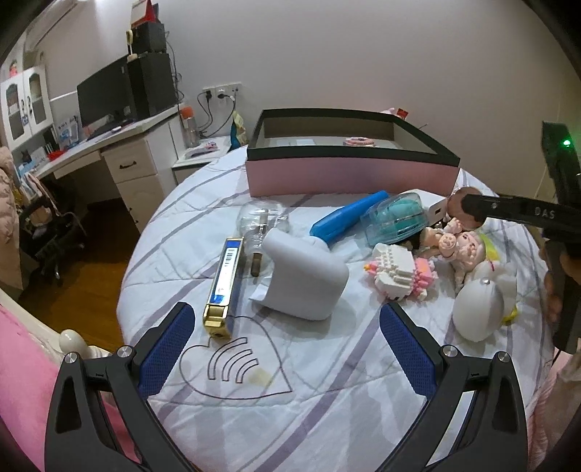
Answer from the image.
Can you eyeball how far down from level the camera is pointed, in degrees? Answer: 42
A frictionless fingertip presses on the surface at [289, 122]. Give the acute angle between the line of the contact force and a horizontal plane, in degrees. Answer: 17
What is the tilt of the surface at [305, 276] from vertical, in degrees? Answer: 30
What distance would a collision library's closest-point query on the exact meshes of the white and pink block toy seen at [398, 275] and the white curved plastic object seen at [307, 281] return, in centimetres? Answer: 2.9
